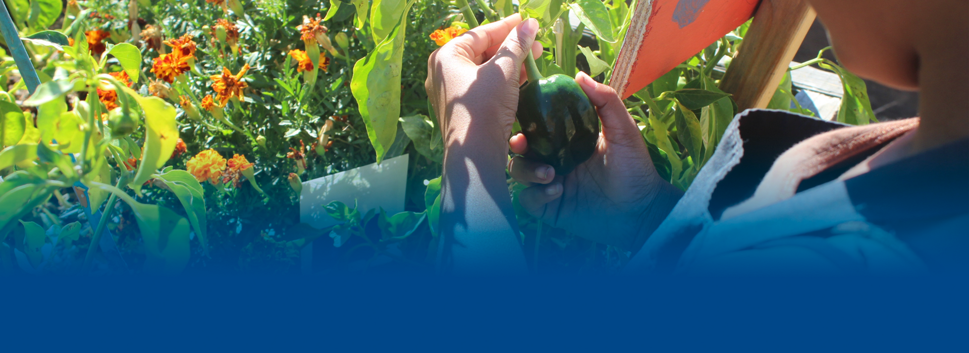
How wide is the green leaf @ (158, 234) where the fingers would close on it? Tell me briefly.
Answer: About 4.3 cm across.
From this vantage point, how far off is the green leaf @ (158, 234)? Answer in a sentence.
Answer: The green leaf @ (158, 234) sits about 57.9 cm away.
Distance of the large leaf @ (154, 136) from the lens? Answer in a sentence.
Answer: The camera is 54.4 cm from the large leaf @ (154, 136).
